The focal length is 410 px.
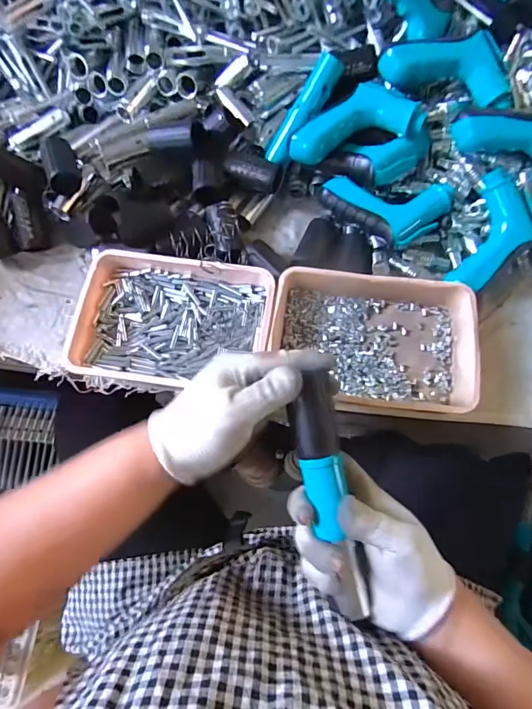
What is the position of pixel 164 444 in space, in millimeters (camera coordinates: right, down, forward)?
(-70, 61, 283)

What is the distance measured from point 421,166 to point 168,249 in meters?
0.308

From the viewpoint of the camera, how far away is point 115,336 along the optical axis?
0.443 metres

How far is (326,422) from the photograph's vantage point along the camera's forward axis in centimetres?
29.9

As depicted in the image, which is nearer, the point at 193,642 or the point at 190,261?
the point at 193,642

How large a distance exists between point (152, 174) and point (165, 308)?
0.166 m

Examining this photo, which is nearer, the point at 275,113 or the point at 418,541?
the point at 418,541

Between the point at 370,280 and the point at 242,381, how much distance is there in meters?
0.216

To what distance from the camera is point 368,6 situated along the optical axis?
48.3cm

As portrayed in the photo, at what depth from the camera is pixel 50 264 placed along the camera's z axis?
0.492 m

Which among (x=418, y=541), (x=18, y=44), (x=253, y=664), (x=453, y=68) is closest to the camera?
(x=253, y=664)

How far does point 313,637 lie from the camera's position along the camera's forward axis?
276 mm

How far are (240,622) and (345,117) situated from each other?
18.34 inches

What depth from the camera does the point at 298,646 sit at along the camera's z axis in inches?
10.35

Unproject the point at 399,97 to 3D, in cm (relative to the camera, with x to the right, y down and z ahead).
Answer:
(13.8, -26.5, 42.7)

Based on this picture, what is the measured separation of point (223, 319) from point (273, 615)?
0.280 m

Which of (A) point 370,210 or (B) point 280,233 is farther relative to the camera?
(B) point 280,233

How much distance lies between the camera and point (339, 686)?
9.33 inches

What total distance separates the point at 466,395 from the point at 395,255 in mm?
177

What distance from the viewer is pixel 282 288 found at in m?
0.431

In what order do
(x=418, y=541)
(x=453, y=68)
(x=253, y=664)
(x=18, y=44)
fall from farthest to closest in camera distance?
(x=18, y=44) → (x=453, y=68) → (x=418, y=541) → (x=253, y=664)

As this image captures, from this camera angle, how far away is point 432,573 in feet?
0.925

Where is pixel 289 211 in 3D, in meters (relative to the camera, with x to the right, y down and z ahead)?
(0.028, -0.176, 0.510)
